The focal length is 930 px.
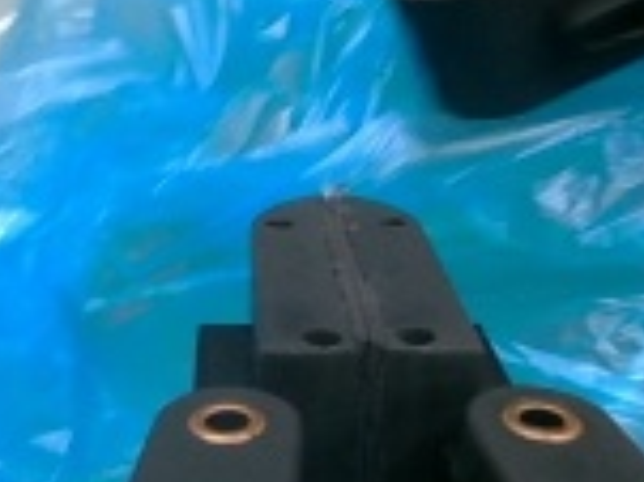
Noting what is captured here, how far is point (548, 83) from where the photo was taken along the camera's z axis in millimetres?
110

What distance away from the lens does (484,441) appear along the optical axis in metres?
0.072

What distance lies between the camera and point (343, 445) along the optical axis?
3.24 inches

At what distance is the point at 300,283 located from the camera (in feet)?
0.305

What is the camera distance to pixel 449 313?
0.286 feet

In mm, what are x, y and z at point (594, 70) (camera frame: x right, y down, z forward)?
(31, -20, 109)

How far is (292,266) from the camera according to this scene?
9.6 cm

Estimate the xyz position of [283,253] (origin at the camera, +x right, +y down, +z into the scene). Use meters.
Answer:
(-0.004, 0.001, 0.100)

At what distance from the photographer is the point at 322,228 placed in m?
0.110

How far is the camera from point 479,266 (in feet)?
0.491

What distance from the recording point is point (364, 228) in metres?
0.110
